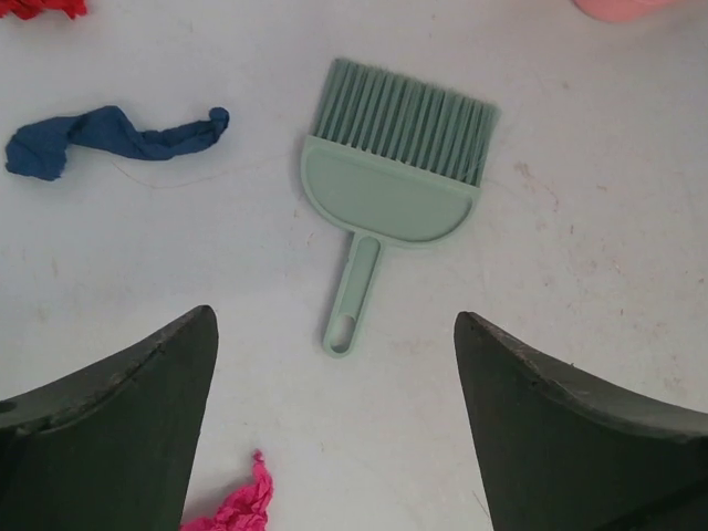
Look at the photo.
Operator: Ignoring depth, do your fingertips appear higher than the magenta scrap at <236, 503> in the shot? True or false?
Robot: True.
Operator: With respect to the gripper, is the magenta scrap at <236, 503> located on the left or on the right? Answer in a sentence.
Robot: The magenta scrap at <236, 503> is positioned to the gripper's left.
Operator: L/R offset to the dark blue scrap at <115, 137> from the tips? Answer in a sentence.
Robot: Centering the tool tip on the dark blue scrap at <115, 137> calls for a sideways translation of 14.0 centimeters to the left.
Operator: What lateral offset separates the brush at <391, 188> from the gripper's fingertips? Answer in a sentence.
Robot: Measured left/right from the fingertips, the brush at <391, 188> sits 3.7 centimeters to the right.
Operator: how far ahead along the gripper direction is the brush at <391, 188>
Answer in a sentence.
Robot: Along the tool axis, the brush at <391, 188> sits beyond the tool tip by 15.9 centimeters.
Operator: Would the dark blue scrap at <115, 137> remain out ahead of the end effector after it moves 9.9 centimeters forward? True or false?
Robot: True.
